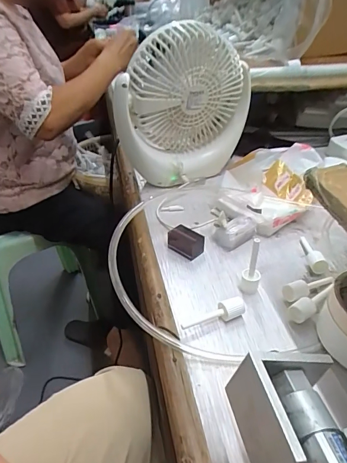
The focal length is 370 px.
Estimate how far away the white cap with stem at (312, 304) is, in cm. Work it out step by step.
Edges: (287, 314), (333, 285)
Real size ≈ 5.4 cm
Apparent size = √((333 − 287)² + (314 − 285)²) = 54 px
Depth = focal length × real size ÷ apparent size = 370 × 5.4 ÷ 54 = 37.0 cm
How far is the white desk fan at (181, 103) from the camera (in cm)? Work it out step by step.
Edges: (181, 20), (181, 183)
Real size ≈ 23.4 cm
Apparent size = 183 − 20 = 163 px
Depth = focal length × real size ÷ apparent size = 370 × 23.4 ÷ 163 = 53.1 cm
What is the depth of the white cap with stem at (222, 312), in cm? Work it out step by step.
Edges: (182, 329), (243, 301)
Real size ≈ 6.4 cm
Apparent size = √((243 − 182)² + (329 − 301)²) = 67 px
Depth = focal length × real size ÷ apparent size = 370 × 6.4 ÷ 67 = 35.3 cm
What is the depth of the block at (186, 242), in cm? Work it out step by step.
Edges: (168, 231), (203, 252)
Real size ≈ 4.8 cm
Apparent size = √((203 − 168)² + (252 − 231)²) = 41 px
Depth = focal length × real size ÷ apparent size = 370 × 4.8 ÷ 41 = 43.3 cm
